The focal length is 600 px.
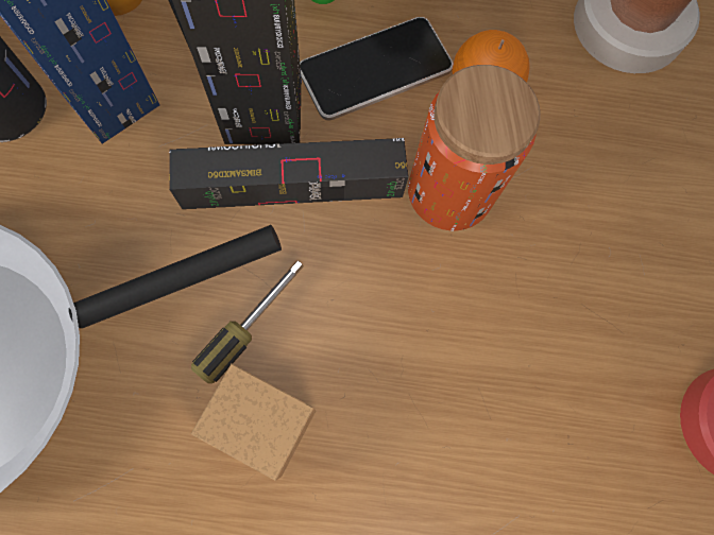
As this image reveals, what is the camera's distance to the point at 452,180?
0.450m

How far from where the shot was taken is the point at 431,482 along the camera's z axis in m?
0.485

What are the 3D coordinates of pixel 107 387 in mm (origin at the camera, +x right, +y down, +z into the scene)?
(-207, 100, 497)

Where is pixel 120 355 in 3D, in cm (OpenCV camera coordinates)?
(-19.9, 7.4, 50.5)

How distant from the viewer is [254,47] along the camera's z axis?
42.5 centimetres

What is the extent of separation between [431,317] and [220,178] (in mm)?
217

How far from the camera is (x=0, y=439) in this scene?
47.8 cm

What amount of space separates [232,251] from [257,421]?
0.428 feet

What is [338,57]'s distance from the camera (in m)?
0.585

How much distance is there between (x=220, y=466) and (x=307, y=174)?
0.250m

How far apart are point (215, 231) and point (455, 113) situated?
244mm

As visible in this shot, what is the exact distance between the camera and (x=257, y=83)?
0.467 m

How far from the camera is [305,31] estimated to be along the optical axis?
23.70 inches

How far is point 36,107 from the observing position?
54.6cm

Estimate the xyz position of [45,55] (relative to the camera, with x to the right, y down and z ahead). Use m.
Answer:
(-0.227, -0.155, 0.437)

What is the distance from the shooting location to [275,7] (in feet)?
1.268
